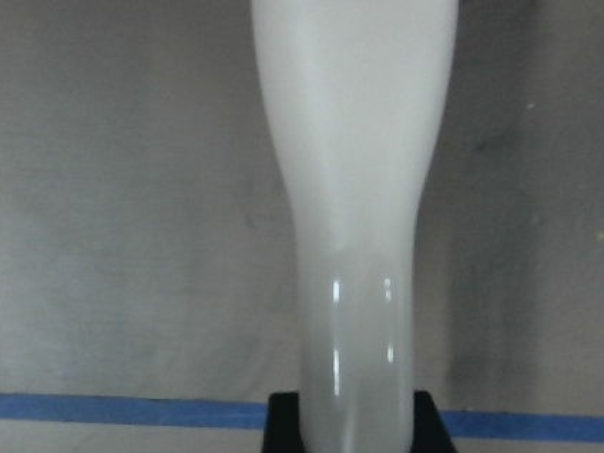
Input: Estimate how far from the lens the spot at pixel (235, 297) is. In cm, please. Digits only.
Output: 21.4
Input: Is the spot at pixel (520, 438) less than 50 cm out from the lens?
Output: Yes
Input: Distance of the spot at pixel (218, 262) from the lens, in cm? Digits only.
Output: 21.1
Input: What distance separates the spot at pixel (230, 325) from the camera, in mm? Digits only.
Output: 217
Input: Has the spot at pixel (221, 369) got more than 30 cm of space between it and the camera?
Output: No
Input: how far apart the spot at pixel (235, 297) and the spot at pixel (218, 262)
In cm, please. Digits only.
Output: 1.3
